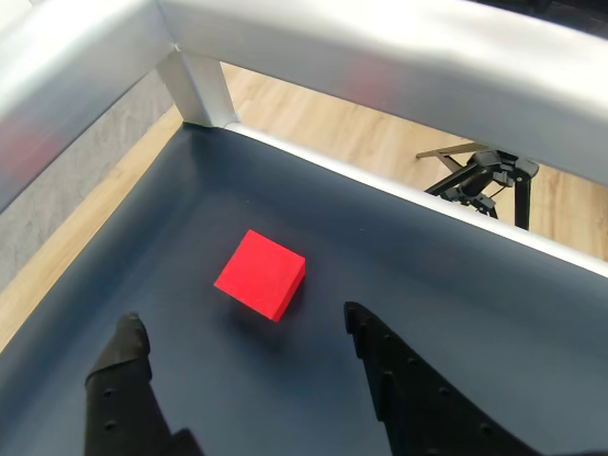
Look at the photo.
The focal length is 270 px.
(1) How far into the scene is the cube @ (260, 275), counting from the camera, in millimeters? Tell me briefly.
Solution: Measured from the camera, the cube @ (260, 275) is 123 mm away.
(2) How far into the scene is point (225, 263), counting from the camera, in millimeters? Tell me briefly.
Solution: Measured from the camera, point (225, 263) is 150 mm away.
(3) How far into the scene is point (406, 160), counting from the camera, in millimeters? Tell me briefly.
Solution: Measured from the camera, point (406, 160) is 1038 mm away.
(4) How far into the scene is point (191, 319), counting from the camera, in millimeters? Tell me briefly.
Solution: Measured from the camera, point (191, 319) is 139 mm away.
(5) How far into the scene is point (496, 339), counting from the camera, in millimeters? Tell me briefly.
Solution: Measured from the camera, point (496, 339) is 135 mm away.
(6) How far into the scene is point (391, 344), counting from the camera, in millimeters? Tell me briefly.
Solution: Measured from the camera, point (391, 344) is 94 mm away.
